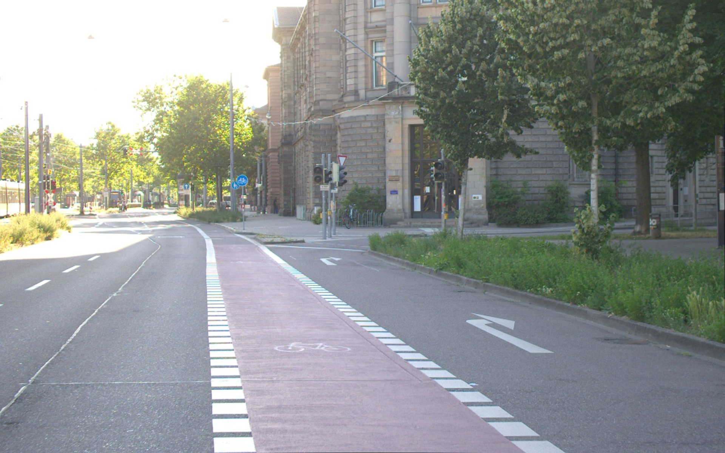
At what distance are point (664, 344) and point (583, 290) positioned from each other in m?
4.01

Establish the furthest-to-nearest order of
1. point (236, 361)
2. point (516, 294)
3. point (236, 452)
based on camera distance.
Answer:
point (516, 294), point (236, 361), point (236, 452)

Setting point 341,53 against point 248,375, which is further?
point 341,53

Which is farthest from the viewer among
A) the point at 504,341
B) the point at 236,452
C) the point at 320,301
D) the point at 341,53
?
the point at 341,53

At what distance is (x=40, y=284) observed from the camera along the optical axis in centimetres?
2287

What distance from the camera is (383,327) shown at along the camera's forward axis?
15822mm

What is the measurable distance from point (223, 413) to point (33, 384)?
85.8 inches

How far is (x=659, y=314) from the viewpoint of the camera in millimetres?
15733

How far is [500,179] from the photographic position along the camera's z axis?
6763cm

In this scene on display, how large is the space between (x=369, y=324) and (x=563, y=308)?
4.34 metres

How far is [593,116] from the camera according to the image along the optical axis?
2378 centimetres

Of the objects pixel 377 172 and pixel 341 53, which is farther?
pixel 341 53

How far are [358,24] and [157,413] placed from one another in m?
65.3

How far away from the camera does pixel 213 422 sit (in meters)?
8.86

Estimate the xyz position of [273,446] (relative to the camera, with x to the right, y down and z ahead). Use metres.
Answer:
(-0.53, 1.38, 7.98)

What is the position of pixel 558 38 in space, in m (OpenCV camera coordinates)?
(3.53, -3.25, 23.05)

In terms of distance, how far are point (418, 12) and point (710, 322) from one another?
5710cm

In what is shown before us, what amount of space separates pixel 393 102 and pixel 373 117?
1.55 m

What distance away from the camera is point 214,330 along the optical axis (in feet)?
49.6

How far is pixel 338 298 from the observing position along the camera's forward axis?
20278 mm

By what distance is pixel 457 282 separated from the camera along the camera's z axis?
25.6 metres

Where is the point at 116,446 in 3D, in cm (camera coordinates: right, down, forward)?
(-149, 137, 793)

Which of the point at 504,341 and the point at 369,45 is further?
the point at 369,45
